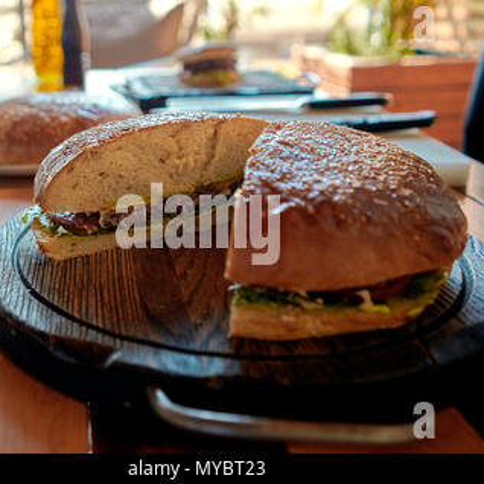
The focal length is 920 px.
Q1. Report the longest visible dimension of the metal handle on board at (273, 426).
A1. 15.2 centimetres.

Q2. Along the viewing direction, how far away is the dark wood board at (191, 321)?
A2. 63.8 centimetres, roughly.

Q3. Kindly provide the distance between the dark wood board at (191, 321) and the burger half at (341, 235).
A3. Best guess: 12.0 centimetres.

